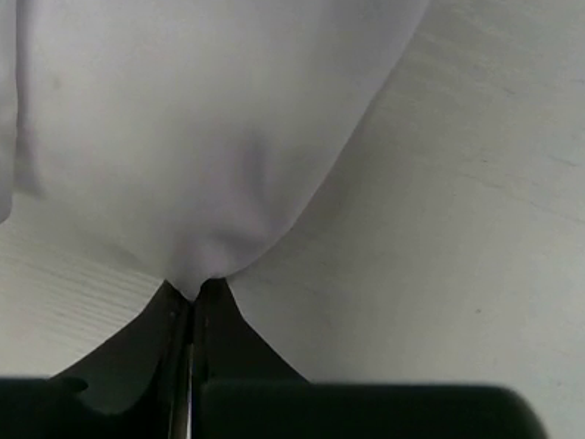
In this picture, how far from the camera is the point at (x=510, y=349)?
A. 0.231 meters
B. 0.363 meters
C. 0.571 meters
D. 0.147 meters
D
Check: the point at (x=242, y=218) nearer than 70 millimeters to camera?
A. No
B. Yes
A
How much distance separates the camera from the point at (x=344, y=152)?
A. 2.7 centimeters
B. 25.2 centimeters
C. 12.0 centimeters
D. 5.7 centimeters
C
